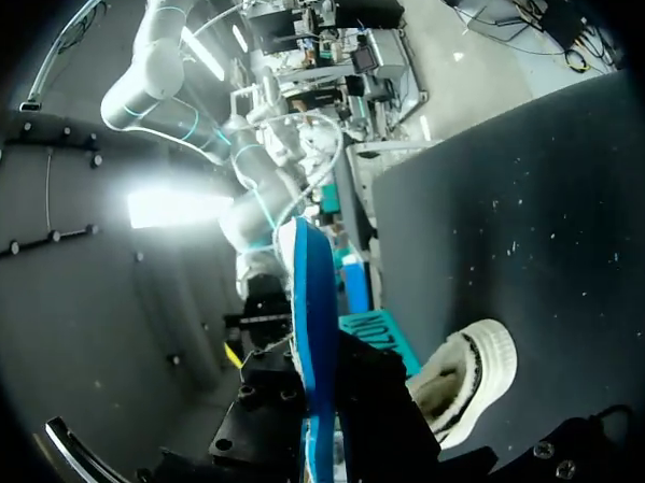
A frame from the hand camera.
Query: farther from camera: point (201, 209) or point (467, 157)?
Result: Point (201, 209)
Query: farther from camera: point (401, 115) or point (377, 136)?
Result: Point (377, 136)
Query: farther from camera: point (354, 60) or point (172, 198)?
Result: Point (172, 198)
